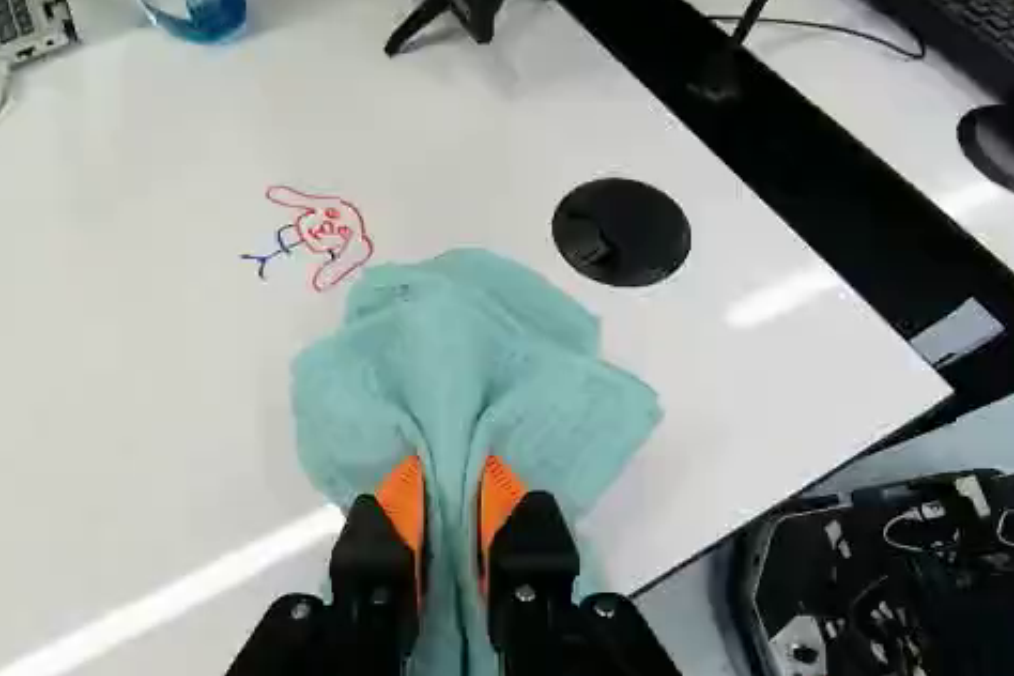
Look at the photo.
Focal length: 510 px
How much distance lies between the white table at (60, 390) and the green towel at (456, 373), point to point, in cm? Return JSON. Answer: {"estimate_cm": 26.3}
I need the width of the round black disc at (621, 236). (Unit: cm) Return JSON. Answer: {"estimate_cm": 8.8}
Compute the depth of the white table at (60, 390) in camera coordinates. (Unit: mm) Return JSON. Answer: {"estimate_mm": 301}
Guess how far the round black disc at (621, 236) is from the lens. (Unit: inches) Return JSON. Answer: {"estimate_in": 13.0}
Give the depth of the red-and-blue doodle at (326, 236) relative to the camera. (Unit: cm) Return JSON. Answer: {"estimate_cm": 34.1}
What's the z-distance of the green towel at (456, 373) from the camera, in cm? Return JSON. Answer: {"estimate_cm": 17.8}
